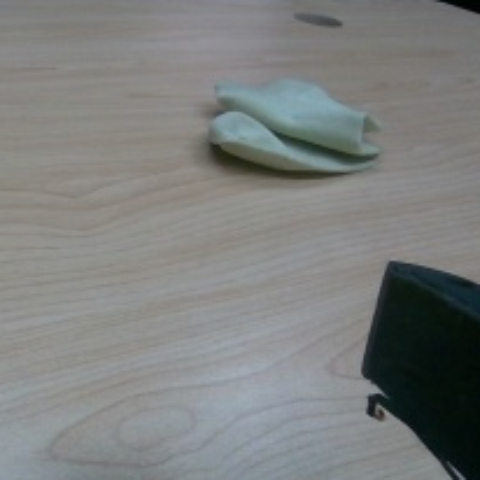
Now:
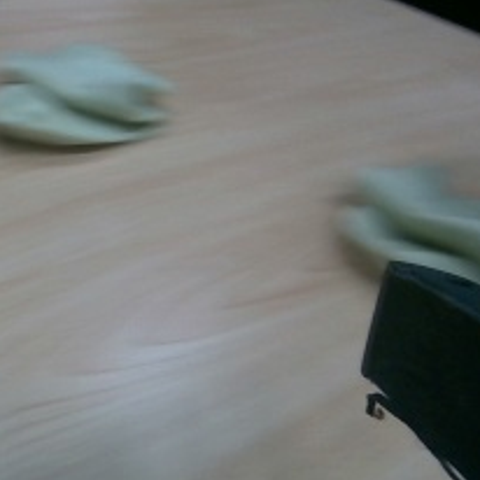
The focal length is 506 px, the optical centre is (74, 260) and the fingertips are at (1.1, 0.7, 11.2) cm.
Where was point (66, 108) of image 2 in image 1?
[282, 136]
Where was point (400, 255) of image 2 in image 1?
out of view
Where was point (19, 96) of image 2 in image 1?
[240, 121]
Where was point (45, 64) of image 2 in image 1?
[254, 95]
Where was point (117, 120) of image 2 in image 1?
[338, 151]
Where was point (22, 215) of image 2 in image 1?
[256, 228]
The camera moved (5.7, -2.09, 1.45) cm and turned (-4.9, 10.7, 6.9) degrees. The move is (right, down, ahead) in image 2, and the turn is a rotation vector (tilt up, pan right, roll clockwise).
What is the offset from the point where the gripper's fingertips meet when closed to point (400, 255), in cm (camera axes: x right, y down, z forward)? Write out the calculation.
Match in image 1: out of view, so can't triangulate
Depth by eye: about 21.7 cm
Right of the camera = (x - centre x) * depth / focal length = (400 - 74) * 21.7 / 506 = 14.0 cm
Down from the camera = (y - centre y) * depth / focal length = (255 - 260) * 21.7 / 506 = -0.2 cm
Offset = (right, down, depth) - fingertips = (14.0, -0.2, 21.7) - (1.1, 0.7, 11.2) = (12.9, -0.9, 10.5) cm
Between the fingers? no
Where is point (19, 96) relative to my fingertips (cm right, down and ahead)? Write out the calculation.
Match in image 1: (240, 121)
Lens distortion: small
Without the rotation = (240, 121) rotated by (4.9, -10.7, -6.9) degrees = (124, 66)
Parallax in x = 124 - 19 = 105 px
Pixels from centre = 124 - 74 = 50 px
Depth = (focal length * move right - pixels from centre * move ahead) / parallax = (506 * 5.7 - 50 * 1.45) / 105 = (2884.2 - 72.5) / 105 = 2811.7 / 105 = 26.8 cm
Right of the camera = (x - centre x) * depth / focal length = (19 - 74) * 26.8 / 506 = -2.9 cm
Down from the camera = (y - centre y) * depth / focal length = (96 - 260) * 26.8 / 506 = -8.7 cm
Offset = (right, down, depth) - fingertips = (-2.9, -8.7, 26.8) - (1.1, 0.7, 11.2) = (-4.0, -9.4, 15.6) cm
Between the fingers? no
